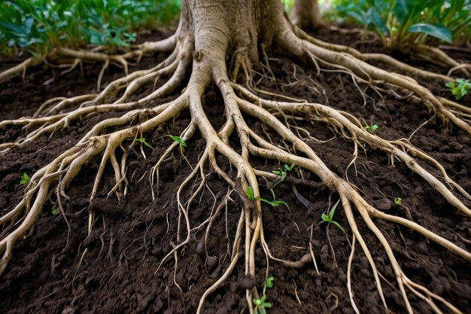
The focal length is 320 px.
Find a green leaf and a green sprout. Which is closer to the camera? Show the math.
Green leaf: pixel (433, 31), depth ≈ 95.9 cm
Green sprout: pixel (265, 200), depth ≈ 65.4 cm
Compare the depths: 65.4 < 95.9
Answer: green sprout
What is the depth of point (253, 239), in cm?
63.7
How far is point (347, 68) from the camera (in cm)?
103.1
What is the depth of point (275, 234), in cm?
67.0
